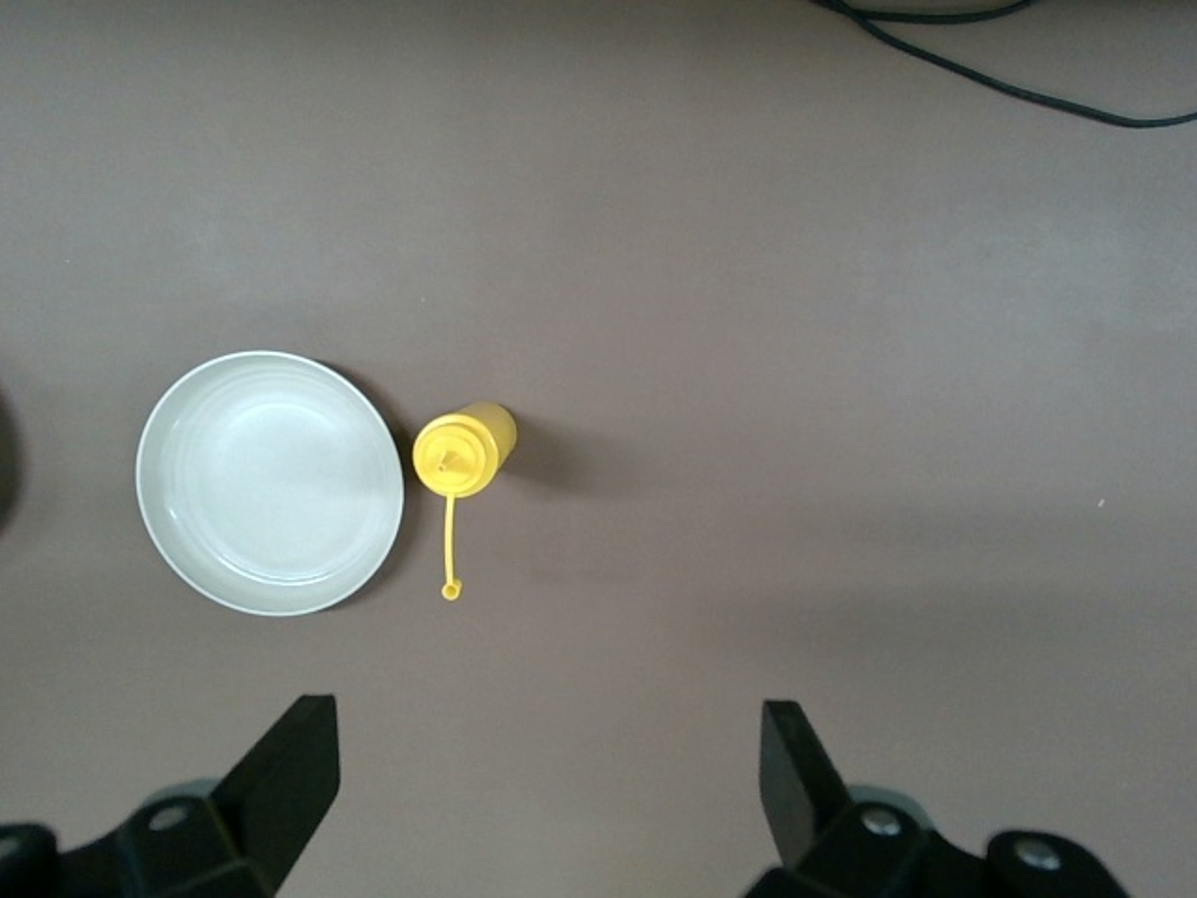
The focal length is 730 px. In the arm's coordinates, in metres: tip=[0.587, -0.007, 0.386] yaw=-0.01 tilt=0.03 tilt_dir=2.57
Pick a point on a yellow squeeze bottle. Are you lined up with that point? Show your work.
Yellow squeeze bottle: at (468, 444)
Spot straight below the gripper: (596, 479)
Offset right in the picture ~ -0.066 m
Offset up in the picture ~ 0.041 m
Picture right, in the arm's axes = (cos(yaw), sin(yaw)) = (cos(-0.01), sin(-0.01)) = (1.000, -0.010)
Picture up, in the arm's axes = (-sin(yaw), cos(yaw)) = (0.010, 1.000)
Move = offset right * picture right + offset up * picture up = -0.066 * (1.000, -0.010) + 0.041 * (0.010, 1.000) = (-0.066, 0.042) m
Goal = tip + move = (0.587, -0.007) + (-0.066, 0.042) = (0.521, 0.035) m
Distance to move = sqrt((-0.066)**2 + 0.042**2) = 0.078 m
Lined up (within 0.02 m)? 0.078 >= 0.02, so no
